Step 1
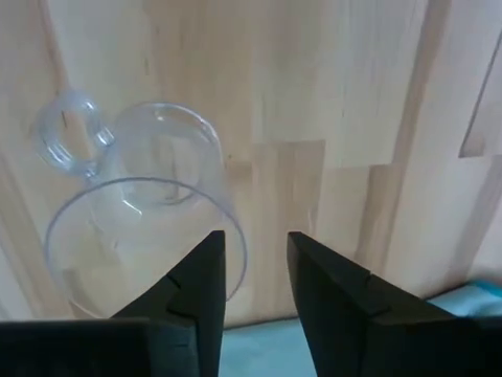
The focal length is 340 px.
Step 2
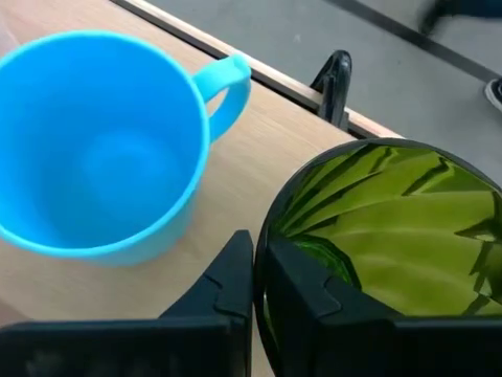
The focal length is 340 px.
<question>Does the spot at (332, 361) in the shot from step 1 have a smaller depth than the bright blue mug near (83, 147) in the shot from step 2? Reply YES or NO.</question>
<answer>YES</answer>
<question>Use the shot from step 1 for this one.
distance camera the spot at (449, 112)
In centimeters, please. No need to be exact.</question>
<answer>20 centimetres</answer>
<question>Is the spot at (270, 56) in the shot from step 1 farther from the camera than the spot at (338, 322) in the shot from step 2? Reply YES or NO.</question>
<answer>YES</answer>
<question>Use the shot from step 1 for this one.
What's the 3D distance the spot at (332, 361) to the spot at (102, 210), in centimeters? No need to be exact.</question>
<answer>16 centimetres</answer>
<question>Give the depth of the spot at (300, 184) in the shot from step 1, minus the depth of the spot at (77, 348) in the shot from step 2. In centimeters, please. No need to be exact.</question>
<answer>18 centimetres</answer>
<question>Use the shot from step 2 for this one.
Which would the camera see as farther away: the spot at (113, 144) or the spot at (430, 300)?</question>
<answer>the spot at (113, 144)</answer>
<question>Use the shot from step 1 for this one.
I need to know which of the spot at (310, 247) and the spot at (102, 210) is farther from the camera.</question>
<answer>the spot at (102, 210)</answer>
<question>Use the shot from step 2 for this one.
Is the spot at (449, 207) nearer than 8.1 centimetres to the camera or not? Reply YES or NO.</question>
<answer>NO</answer>
